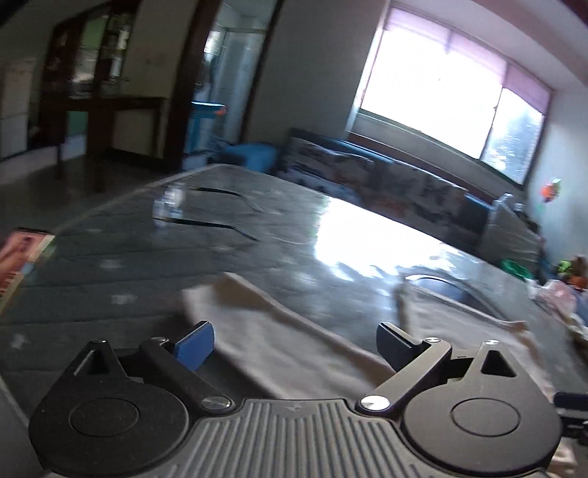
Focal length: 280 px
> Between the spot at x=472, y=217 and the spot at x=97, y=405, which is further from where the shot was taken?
The spot at x=472, y=217
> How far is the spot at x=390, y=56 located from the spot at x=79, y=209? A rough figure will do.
3.1 metres
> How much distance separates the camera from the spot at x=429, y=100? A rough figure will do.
2.1 metres
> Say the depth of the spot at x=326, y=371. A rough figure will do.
0.2 metres
